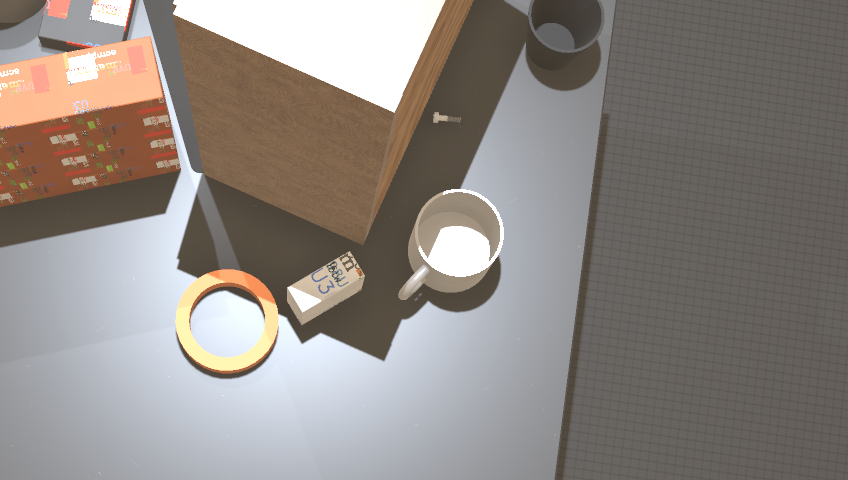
Checking the spot at (680, 439) against the mug at (453, 242), the farther from the camera turns out to be the spot at (680, 439).
The 3D distance between the mug at (453, 242) and the spot at (598, 3) comes to 0.9 feet.
From where the picture was taken, the spot at (431, 20) is about 4.4 feet away.
Relative to the camera, the box at (325, 288) sits at a depth of 5.7 feet.
Along the optical axis, the spot at (57, 308) is offset behind the spot at (83, 95) by 0.8 feet.
From the cup at (562, 30) to the box at (325, 288) it is 1.3 feet.
Taking depth into account, the spot at (298, 310) and the spot at (83, 95) are 1.1 feet apart.
The picture puts the cup at (562, 30) at a depth of 6.2 feet.
